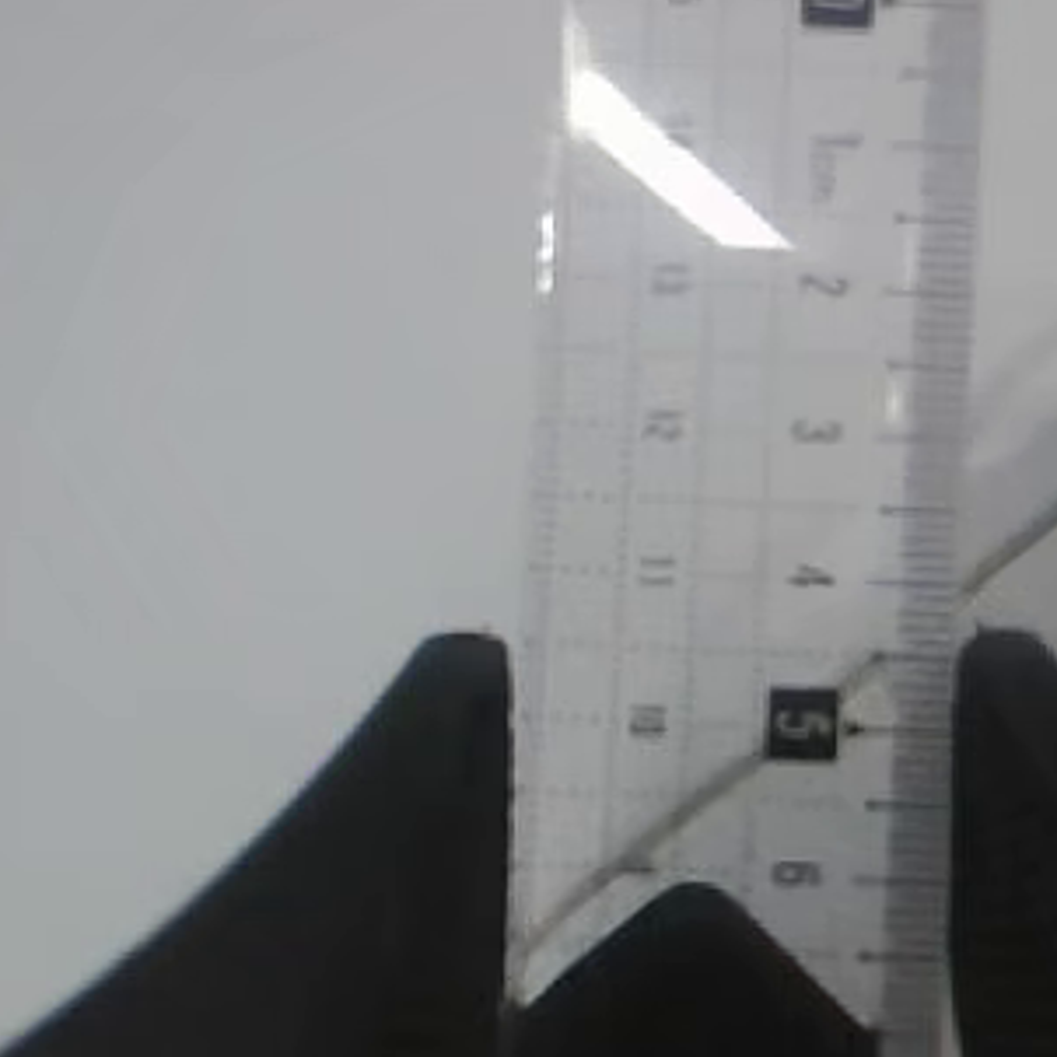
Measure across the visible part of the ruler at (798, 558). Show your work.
Physical span: about 2.9 cm
Edge pixels: (530, 547), (954, 565)
Span in the image = sqrt((954 - 530)^2 + (565 - 547)^2) = 424 px
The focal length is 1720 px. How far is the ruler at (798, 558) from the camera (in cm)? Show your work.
Distance = focal length * physical span / span in the image = 1720 * 2.9 / 424 = 11.8 cm
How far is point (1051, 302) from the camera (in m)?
0.401
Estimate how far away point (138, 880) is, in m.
0.327
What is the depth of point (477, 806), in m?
0.103
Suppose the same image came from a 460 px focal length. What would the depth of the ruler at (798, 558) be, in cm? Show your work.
Distance = focal length * physical span / span in the image = 460 * 2.9 / 424 = 3.1 cm
